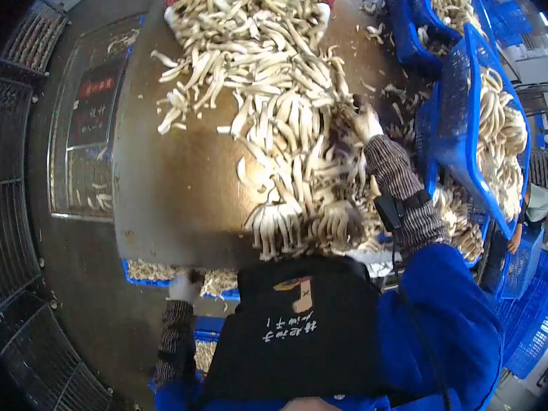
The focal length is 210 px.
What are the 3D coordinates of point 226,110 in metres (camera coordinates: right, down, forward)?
(-0.126, -0.247, 0.498)

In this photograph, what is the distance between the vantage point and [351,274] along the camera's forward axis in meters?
0.470

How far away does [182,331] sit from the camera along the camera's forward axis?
0.389 metres

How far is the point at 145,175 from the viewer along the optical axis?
1.636 ft

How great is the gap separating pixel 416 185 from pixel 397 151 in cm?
7.7

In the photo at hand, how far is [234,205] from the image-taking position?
0.546m

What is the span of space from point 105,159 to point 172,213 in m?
0.551

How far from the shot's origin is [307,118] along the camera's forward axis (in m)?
0.497

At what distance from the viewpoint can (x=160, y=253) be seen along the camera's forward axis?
538 mm

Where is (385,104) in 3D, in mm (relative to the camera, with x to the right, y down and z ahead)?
(359, -329, 550)

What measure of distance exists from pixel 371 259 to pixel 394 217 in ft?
2.381

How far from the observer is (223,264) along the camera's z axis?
22.51 inches

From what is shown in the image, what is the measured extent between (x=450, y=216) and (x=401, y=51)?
617 mm

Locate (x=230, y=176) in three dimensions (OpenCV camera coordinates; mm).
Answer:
(-114, -75, 534)

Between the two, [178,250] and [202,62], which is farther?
[178,250]

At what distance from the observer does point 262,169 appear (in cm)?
53.4

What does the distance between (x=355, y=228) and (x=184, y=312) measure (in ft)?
1.615

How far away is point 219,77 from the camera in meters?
0.462

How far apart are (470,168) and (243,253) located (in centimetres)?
57.5
